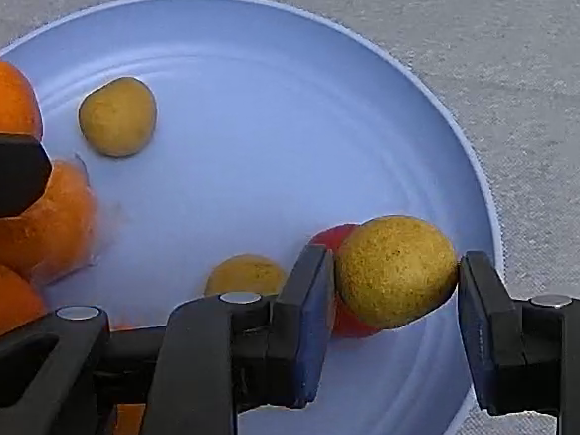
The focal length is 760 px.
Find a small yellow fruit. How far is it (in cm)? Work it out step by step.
Position in the image: (396, 272)
Endpoints: (391, 216), (401, 326)
Apparent span = sqrt((401 - 391)**2 + (326 - 216)**2) = 110 px
Actual span ~ 2.2 cm
Depth = focal length * actual span / apparent span = 760 * 2.2 / 110 = 15.2 cm
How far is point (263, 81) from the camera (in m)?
0.279
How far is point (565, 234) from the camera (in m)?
0.264
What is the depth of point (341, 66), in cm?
27.1
